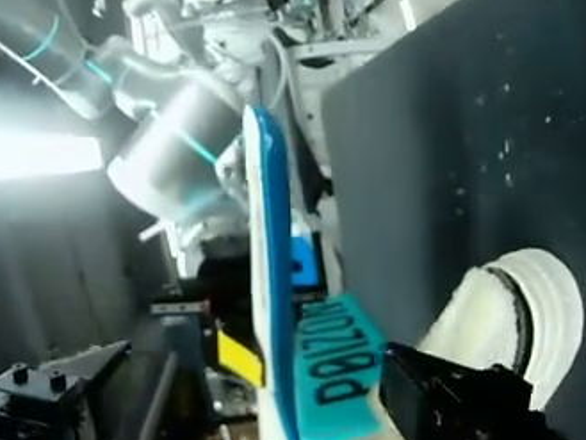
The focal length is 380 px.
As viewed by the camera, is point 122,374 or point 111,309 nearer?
point 122,374

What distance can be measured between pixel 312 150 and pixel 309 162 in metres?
0.05

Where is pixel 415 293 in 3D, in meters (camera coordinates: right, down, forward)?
(0.140, 0.082, 0.405)

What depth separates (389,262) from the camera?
489 millimetres

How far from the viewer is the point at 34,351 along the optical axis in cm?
282.6

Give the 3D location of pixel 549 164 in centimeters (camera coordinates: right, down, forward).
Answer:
(14.2, -3.0, 17.1)

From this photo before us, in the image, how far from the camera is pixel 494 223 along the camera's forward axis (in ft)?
0.78

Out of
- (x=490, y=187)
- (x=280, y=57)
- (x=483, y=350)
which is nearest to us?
(x=483, y=350)

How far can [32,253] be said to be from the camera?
303.4 centimetres

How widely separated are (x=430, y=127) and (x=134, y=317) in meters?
5.84

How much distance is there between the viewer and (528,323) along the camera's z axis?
158mm

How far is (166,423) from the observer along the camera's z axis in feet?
13.18

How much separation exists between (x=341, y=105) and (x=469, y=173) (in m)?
0.36

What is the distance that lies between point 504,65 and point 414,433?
204mm

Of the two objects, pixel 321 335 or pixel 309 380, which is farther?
pixel 321 335

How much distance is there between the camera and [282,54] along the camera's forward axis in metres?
1.24

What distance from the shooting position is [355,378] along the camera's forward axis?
1.533ft
